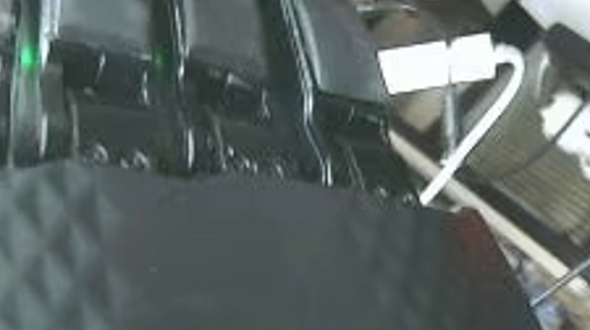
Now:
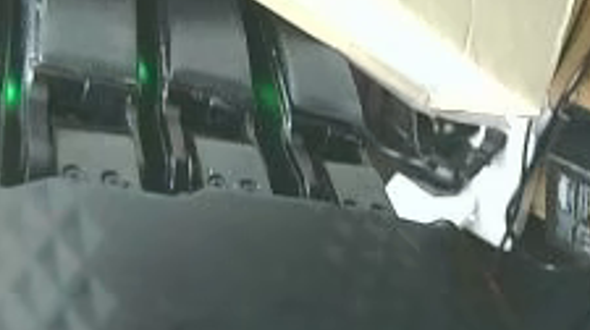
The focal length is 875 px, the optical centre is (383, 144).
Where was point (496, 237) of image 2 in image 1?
out of view
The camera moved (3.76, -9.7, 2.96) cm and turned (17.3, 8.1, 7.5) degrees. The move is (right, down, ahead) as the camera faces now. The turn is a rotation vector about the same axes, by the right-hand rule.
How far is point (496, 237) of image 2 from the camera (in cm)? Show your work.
Match in image 1: out of view, so can't triangulate
Depth by eye ≈ 82.2 cm
